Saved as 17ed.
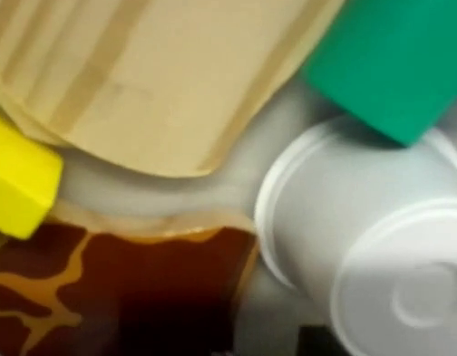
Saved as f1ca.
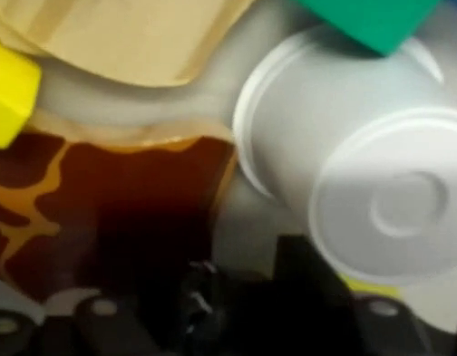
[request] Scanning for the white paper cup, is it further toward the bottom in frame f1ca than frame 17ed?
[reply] No
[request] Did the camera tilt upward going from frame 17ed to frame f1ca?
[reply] No
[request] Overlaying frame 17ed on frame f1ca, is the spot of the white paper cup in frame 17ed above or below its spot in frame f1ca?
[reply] Below
